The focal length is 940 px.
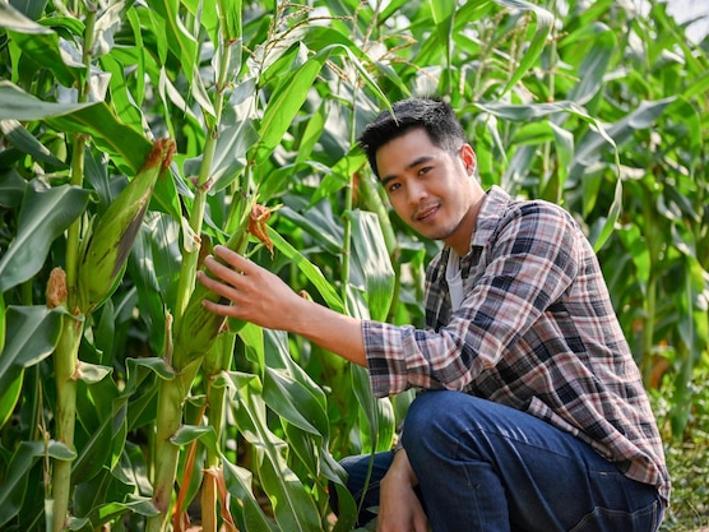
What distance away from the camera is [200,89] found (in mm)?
1670

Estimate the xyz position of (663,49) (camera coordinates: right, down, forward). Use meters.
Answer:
(1.21, -0.85, 3.71)

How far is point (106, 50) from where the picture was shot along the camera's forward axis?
5.11 ft

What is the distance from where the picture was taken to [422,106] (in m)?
2.05

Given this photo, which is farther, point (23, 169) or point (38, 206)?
point (23, 169)

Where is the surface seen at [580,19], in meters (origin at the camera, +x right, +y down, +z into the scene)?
(0.80, -0.87, 3.33)

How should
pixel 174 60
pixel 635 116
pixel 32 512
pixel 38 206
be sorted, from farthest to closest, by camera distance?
pixel 635 116 > pixel 174 60 > pixel 32 512 > pixel 38 206

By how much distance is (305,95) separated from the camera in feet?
5.89

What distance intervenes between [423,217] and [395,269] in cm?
53

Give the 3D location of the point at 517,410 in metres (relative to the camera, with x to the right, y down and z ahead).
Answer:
(0.32, 0.29, 1.88)

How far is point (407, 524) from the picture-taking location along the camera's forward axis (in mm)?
1931

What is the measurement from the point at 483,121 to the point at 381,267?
0.69m

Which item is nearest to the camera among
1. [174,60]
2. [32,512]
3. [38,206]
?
[38,206]

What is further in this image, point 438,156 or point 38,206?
point 438,156

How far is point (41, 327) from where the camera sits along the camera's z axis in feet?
4.84

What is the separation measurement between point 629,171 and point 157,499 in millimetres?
2370

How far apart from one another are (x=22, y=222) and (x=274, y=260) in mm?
886

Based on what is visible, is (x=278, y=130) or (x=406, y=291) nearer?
(x=278, y=130)

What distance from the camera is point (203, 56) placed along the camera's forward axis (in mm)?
2583

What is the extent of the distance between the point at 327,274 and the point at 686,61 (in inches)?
74.1

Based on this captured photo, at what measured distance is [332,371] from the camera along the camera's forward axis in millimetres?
2328

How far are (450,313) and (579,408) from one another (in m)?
0.40

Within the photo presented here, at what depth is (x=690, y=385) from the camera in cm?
320
